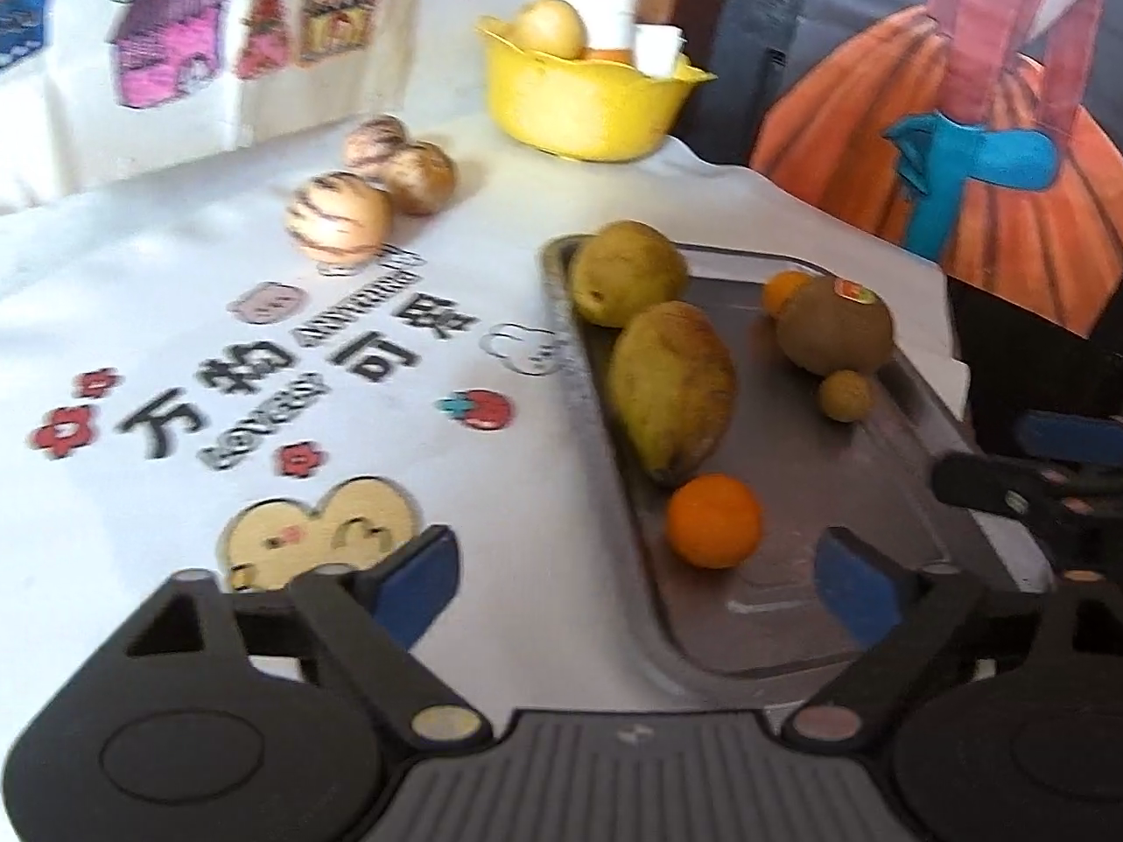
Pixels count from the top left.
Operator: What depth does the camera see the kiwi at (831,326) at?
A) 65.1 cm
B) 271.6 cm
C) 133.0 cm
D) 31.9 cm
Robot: D
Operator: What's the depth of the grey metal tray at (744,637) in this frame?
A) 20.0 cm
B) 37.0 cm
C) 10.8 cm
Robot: A
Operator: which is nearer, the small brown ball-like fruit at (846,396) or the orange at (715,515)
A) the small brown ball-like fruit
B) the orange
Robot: B
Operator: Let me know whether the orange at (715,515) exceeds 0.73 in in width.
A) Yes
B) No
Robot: A
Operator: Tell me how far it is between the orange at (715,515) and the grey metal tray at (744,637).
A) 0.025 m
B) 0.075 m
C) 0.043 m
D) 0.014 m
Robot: C
